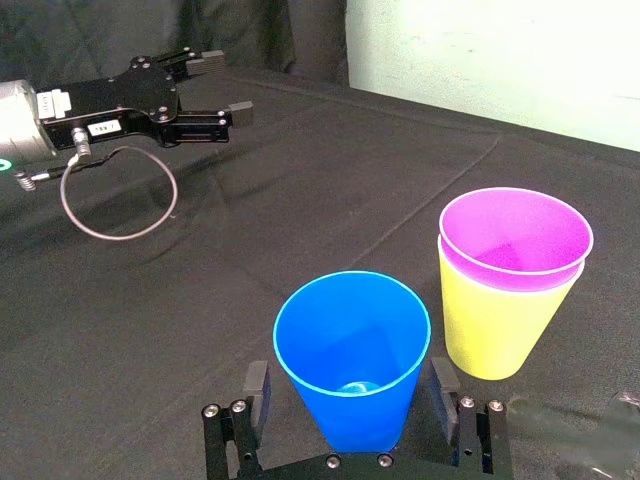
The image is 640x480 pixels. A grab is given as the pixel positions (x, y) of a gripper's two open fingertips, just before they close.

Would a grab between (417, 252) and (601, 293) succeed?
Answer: Yes

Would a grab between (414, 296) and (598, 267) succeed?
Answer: Yes

